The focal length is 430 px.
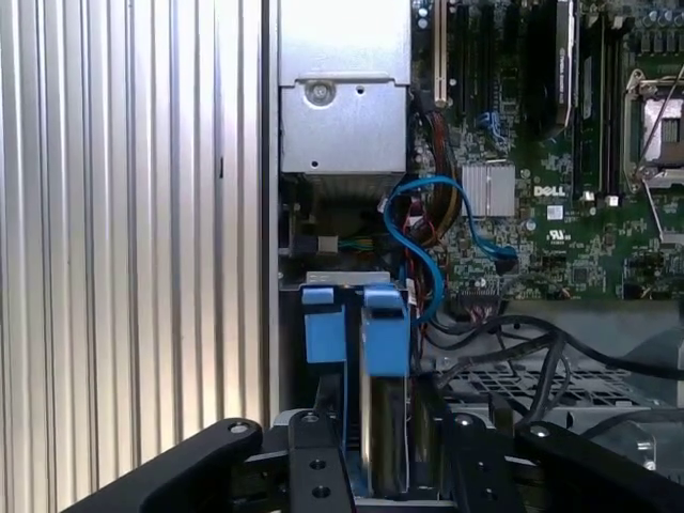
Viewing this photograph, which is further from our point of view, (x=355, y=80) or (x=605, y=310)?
(x=605, y=310)

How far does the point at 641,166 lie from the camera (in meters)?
0.35

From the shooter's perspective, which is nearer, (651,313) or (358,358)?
(358,358)

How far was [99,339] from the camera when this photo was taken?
37.3 cm

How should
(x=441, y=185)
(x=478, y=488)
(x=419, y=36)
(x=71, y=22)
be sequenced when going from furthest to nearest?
(x=71, y=22), (x=419, y=36), (x=441, y=185), (x=478, y=488)

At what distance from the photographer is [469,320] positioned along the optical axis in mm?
359

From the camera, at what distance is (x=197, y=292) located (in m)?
0.38

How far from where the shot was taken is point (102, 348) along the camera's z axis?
0.37 meters

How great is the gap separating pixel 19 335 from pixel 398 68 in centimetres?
39.2

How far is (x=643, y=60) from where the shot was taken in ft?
1.16

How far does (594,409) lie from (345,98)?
25.6 centimetres

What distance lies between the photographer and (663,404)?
288 mm

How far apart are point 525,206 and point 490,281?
0.07 metres

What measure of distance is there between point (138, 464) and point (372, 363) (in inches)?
11.39

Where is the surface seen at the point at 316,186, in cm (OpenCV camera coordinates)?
(-1.5, -4.6, 25.7)

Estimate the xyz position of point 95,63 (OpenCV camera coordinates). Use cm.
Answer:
(-21.7, -17.5, 36.9)

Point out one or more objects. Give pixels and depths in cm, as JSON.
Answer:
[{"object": "disk", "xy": [386, 410], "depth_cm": 20.2}]

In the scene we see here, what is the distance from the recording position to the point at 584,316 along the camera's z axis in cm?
37.4
